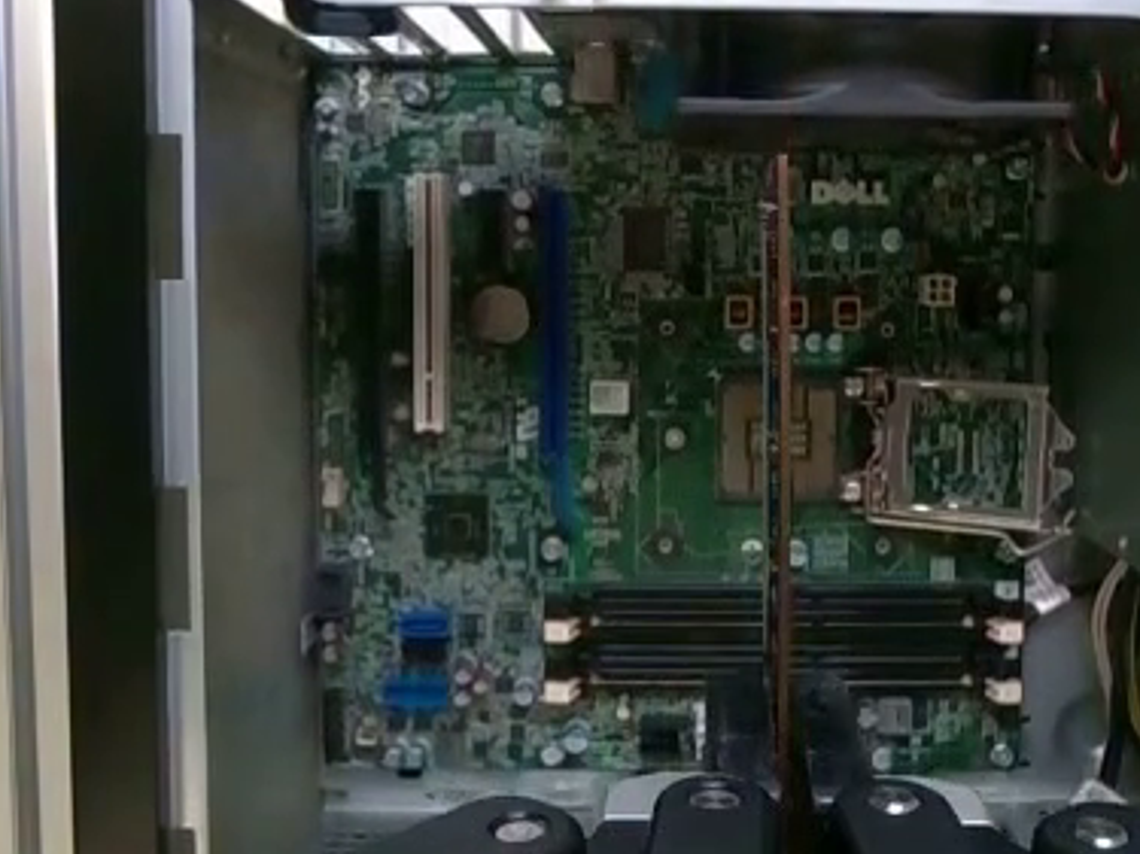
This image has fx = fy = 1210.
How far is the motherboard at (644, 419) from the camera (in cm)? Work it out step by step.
Physical size ≈ 24.4 cm
Endpoints: (318, 418), (1054, 422)
Apparent size = √((1054 - 318)² + (422 - 418)²) = 736 px
Distance = focal length × physical size / apparent size = 1210 × 24.4 / 736 = 40.1 cm
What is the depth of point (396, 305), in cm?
40.2
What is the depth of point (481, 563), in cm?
41.1
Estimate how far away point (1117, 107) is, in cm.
34.6
